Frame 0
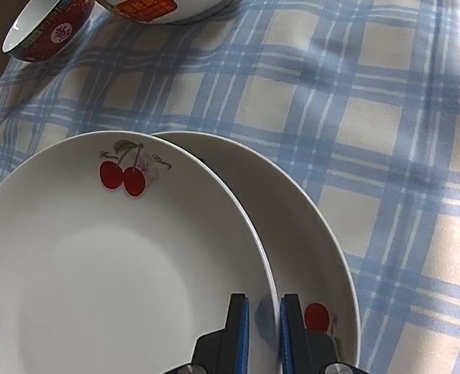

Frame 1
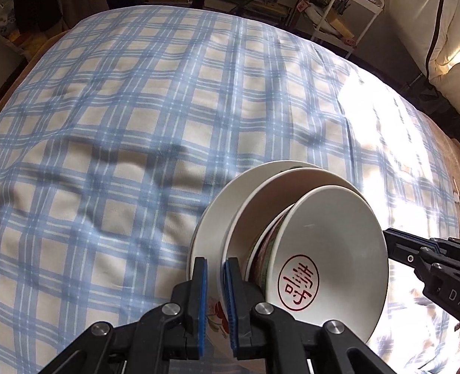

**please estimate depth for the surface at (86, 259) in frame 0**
The depth is 165 mm.

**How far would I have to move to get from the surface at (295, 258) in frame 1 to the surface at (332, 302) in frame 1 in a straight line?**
Best guess: 47 mm.

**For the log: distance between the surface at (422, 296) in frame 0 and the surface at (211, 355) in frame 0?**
It comes to 98 mm.

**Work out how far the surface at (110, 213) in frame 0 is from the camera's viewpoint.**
Approximately 168 mm.

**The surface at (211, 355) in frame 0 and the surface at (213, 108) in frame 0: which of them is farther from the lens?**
The surface at (213, 108) in frame 0 is further away.

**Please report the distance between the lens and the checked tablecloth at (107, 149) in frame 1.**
About 195 mm from the camera.

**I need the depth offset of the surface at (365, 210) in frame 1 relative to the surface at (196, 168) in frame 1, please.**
That's about -81 mm.

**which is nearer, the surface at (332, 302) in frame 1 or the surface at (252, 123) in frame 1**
The surface at (332, 302) in frame 1, it seems.

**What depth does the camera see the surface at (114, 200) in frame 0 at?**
Depth: 167 mm.

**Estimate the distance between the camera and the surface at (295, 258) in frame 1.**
About 149 mm.

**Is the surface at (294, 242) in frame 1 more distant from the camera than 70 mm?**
yes

